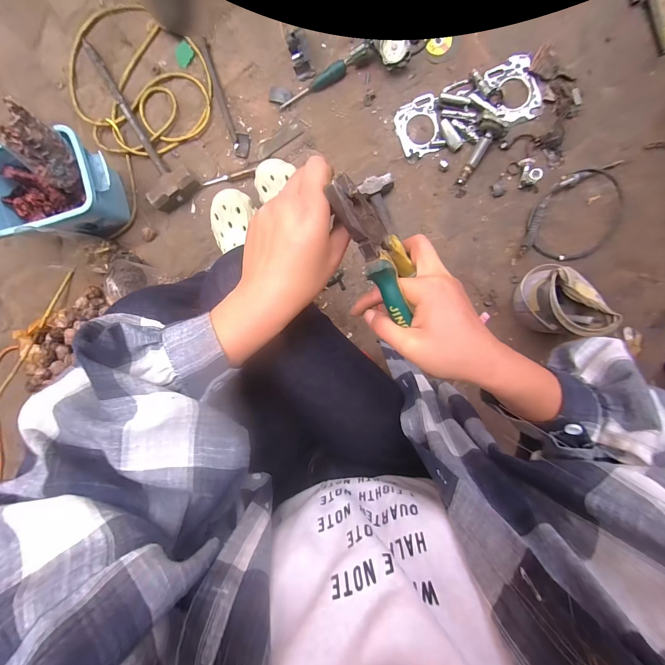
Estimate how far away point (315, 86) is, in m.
0.702
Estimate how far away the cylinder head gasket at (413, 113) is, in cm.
71.9
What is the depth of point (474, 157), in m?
0.677
